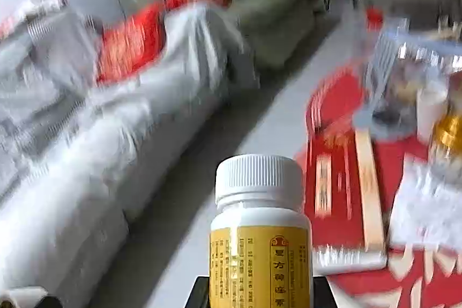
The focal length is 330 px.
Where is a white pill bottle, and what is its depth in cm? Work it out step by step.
Position in the image: (259, 227)
Opposite edges: (209, 255), (311, 252)
Span in the image = √((311 − 209)² + (255 − 252)²) = 102 px
Actual span ≈ 3.1 cm
Depth = focal length × actual span / span in the image = 330 × 3.1 / 102 = 10.0 cm
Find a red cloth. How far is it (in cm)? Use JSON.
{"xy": [134, 43], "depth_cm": 130.6}
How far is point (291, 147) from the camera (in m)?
1.40
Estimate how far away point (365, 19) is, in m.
0.70
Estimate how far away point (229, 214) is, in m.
0.10
